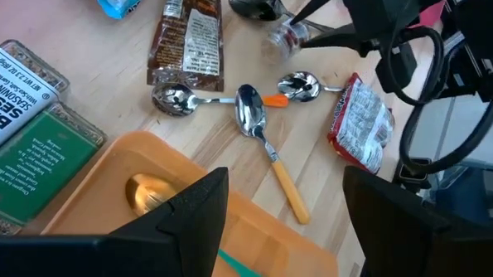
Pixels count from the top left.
Find how much the orange board at pixel <103, 202> is above or below the end effector axis, per the wrist camera. I need it in inches. No need to be exact. Answer in JSON. Positive means up.
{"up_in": -3}
does the gripper need to shift left to line up with the orange board at pixel <103, 202>
Answer in JSON.
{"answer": true}
Distance between end-effector fingertips and the green box at pixel <37, 152>? I need it in inches. No need to be exact. Answer in JSON.
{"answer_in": 7}
